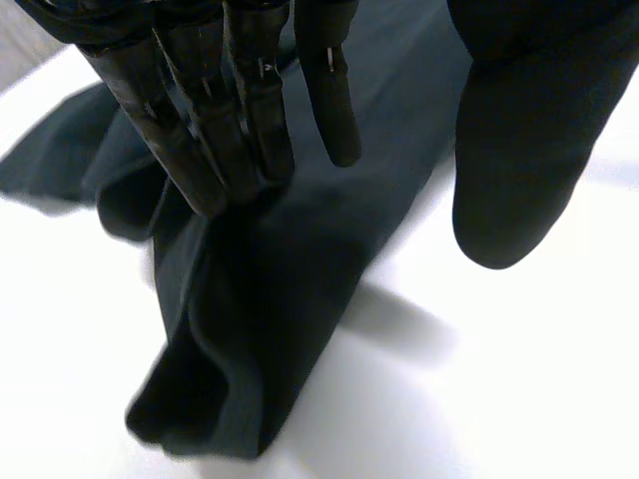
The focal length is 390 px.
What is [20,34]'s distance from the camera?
0.600 metres

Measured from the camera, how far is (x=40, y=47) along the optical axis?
62.3cm
